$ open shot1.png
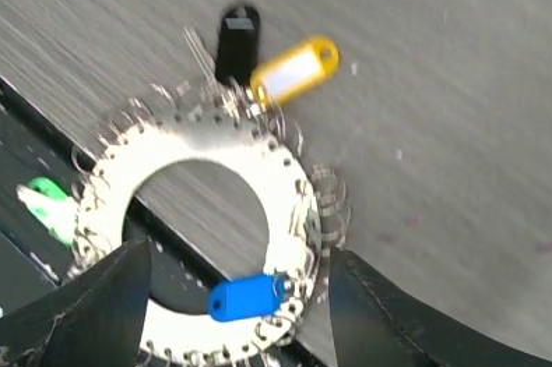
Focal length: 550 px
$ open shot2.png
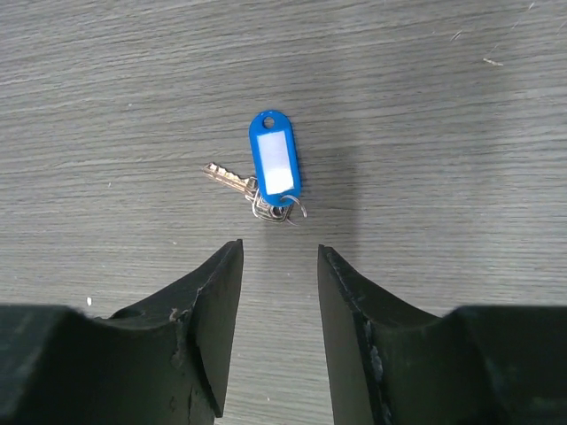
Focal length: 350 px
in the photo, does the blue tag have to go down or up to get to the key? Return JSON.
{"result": "down"}

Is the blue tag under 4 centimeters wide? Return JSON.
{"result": true}

